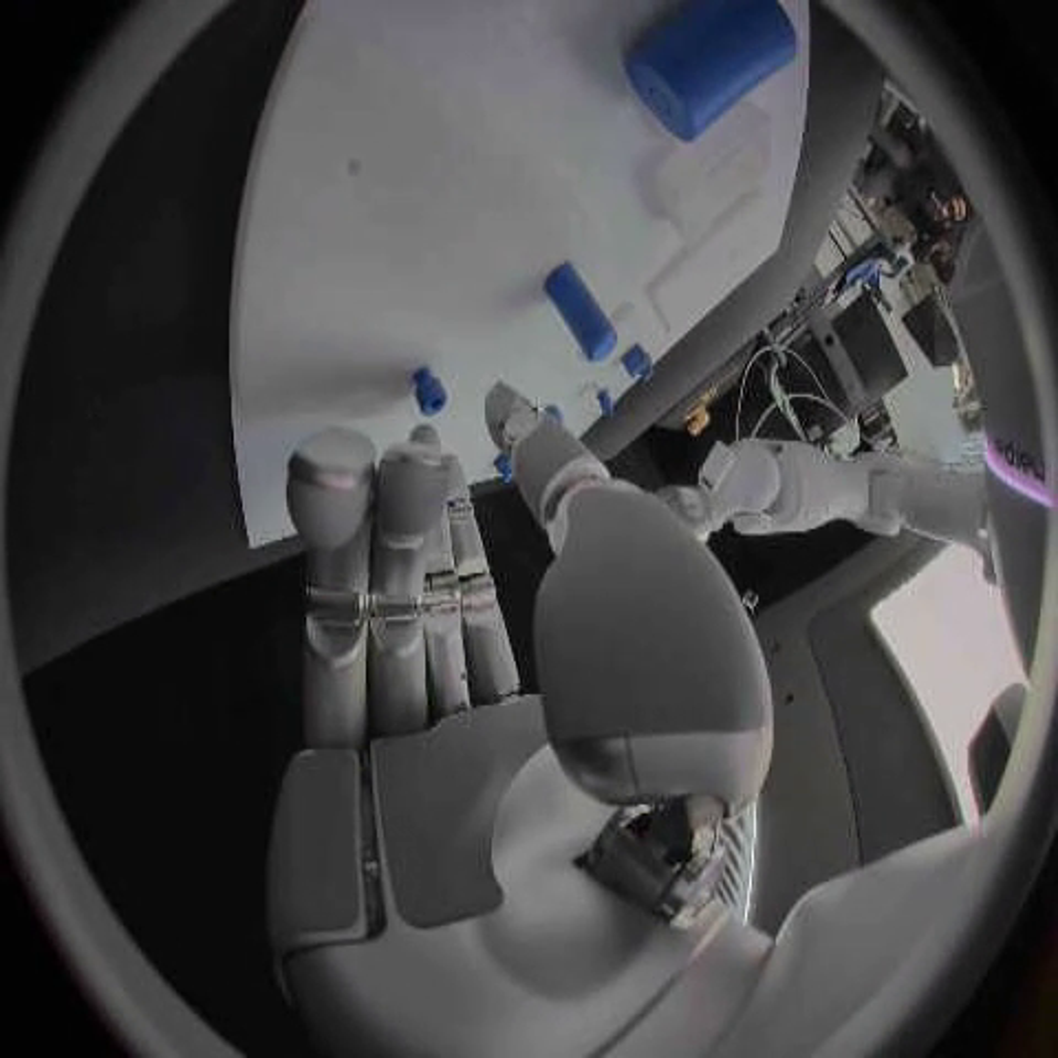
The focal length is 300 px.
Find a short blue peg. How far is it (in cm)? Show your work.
Position in the image: (580, 311)
Edge pixels: (554, 270), (608, 356)
Size in pixels = √((608 - 554)² + (356 - 270)²) = 102 px
Physical size ≈ 4.1 cm
Depth = focal length · physical size / size in pixels = 300 · 4.1 / 102 = 12.1 cm
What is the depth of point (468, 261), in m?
0.098
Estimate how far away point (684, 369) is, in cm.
43.5
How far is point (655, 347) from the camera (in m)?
0.280
